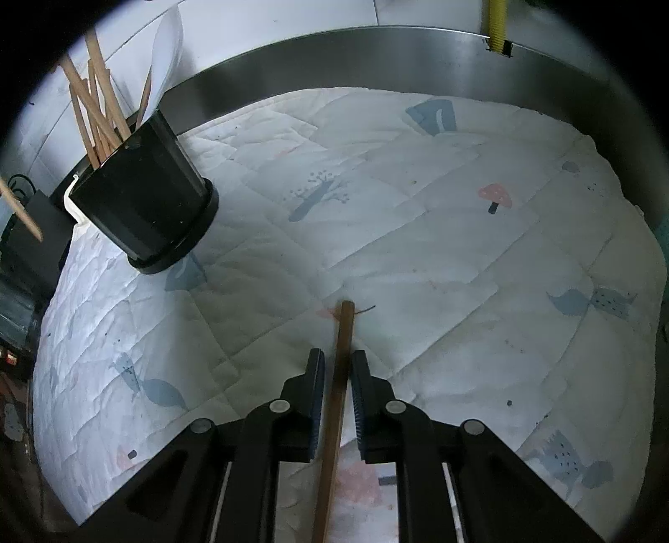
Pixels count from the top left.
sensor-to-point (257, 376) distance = 5.1 inches.
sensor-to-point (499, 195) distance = 6.1 inches.
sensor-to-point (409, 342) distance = 4.9 inches.
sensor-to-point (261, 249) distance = 6.8 inches.
